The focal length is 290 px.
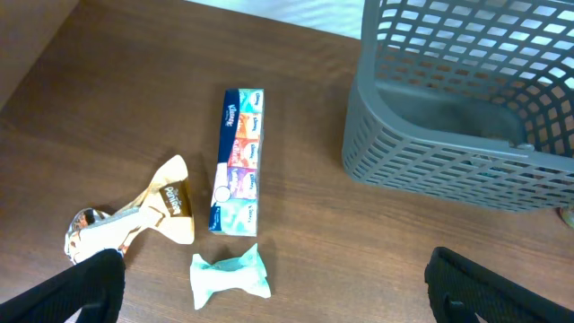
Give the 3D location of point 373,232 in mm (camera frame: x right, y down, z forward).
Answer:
(153, 127, 521)

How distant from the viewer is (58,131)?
550mm

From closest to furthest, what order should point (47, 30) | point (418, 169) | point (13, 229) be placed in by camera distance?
1. point (418, 169)
2. point (13, 229)
3. point (47, 30)

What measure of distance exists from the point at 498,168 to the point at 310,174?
0.971 feet

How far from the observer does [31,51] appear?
0.595m

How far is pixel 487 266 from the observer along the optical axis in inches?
20.17

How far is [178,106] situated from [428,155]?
18.57 inches

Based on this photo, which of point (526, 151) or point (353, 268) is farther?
point (353, 268)

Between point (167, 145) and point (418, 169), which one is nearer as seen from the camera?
point (418, 169)

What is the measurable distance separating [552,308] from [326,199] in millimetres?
481

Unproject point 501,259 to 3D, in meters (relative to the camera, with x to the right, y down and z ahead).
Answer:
(0.385, 0.176, 0.518)

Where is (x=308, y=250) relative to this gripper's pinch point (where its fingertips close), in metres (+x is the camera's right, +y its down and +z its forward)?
(0.035, 0.119, 0.406)

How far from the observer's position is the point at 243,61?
2.110 ft

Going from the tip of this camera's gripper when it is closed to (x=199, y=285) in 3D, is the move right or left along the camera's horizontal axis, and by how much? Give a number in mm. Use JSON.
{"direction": "left", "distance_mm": 132}

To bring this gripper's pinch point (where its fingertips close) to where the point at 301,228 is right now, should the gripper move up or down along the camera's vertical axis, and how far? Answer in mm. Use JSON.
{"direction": "down", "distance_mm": 83}

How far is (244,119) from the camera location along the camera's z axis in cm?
52.5

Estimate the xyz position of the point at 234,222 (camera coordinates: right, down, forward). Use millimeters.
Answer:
(-84, 94, 456)

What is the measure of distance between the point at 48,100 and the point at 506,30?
2.803 feet

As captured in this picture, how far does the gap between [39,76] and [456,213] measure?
87.2 centimetres

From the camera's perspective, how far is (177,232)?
470 millimetres

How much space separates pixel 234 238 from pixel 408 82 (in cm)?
45.8

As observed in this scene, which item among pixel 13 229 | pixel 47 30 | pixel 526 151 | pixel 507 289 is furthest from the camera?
pixel 47 30

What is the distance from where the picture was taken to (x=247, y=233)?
45.4 centimetres

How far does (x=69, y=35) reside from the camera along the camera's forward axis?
0.637m

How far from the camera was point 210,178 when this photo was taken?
21.12 inches

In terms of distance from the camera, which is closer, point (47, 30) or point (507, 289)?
point (507, 289)

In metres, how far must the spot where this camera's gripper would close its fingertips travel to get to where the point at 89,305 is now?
0.056
